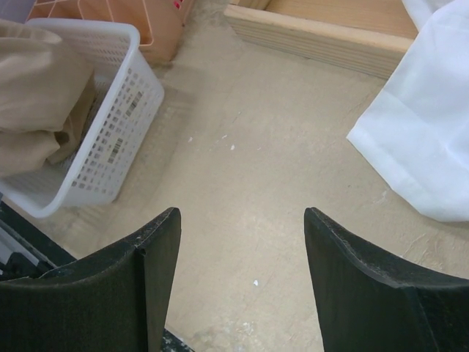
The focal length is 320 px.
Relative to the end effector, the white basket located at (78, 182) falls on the left.
